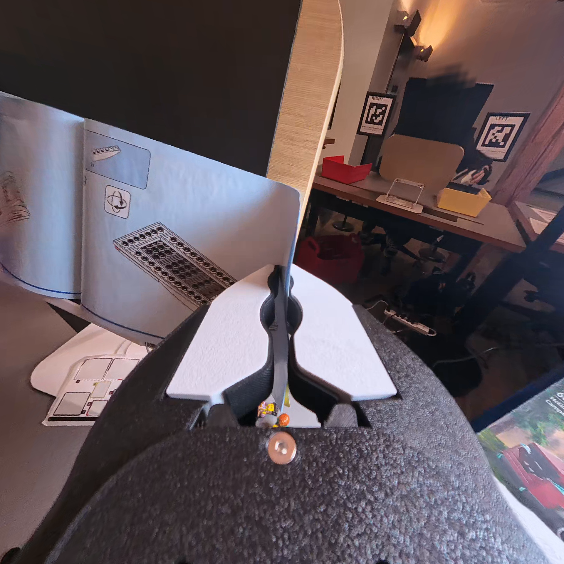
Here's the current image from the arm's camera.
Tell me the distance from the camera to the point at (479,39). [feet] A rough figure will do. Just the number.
14
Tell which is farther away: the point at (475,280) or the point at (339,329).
point at (475,280)
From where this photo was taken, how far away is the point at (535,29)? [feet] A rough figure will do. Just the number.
13
